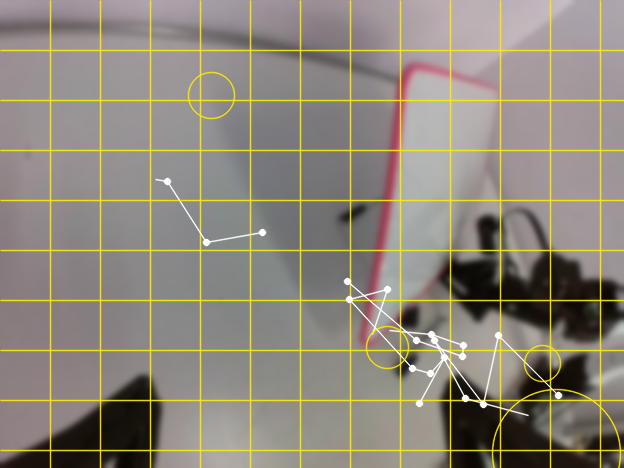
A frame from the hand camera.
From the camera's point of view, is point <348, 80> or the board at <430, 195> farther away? Point <348, 80>
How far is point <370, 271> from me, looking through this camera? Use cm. Around 43.6 cm
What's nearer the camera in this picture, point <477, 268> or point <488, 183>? Point <477, 268>
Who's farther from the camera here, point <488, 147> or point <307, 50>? Point <307, 50>
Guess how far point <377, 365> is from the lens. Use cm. Around 39.0 cm
